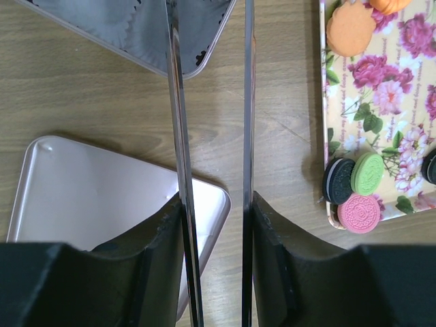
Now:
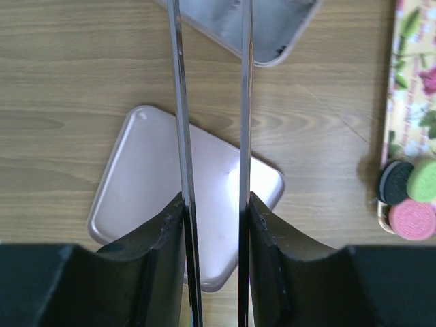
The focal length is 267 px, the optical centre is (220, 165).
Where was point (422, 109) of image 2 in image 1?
[355, 102]
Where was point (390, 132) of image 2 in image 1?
[329, 129]
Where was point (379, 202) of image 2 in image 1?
[327, 202]
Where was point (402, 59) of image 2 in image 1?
[330, 53]
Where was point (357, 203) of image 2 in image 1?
[306, 204]
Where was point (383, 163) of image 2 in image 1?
[326, 162]
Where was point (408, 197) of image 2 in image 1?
[353, 192]
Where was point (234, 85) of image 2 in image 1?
[155, 98]
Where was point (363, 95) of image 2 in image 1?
[297, 94]
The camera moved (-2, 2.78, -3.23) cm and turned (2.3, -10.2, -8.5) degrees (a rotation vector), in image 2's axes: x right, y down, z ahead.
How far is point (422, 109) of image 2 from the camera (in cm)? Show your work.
Same point in image 1: (355, 102)
Lens distortion: small
With the camera's turn undone = (355, 102) rotated by (-2.3, 10.2, 8.5) degrees = (428, 133)
Disparity in y = 133 − 109 = 24 px
Pixels from centre = 133 − 165 = -32 px
Depth = (focal length × move down − pixels from centre × move ahead) ÷ disparity = (267 × 2.78 − (-32) × (-3.23)) ÷ 24 = (742.26 − 103.36) ÷ 24 = 638.9 ÷ 24 = 26.6 cm
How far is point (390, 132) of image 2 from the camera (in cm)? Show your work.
Same point in image 1: (329, 129)
Lens distortion: small
With the camera's turn undone = (329, 129) rotated by (-2.3, 10.2, 8.5) degrees = (393, 159)
Disparity in y = 159 − 132 = 27 px
Pixels from centre = 159 − 165 = -6 px
Depth = (focal length × move down − pixels from centre × move ahead) ÷ disparity = (267 × 2.78 − (-6) × (-3.23)) ÷ 27 = (742.26 − 19.38) ÷ 27 = 722.88 ÷ 27 = 26.8 cm
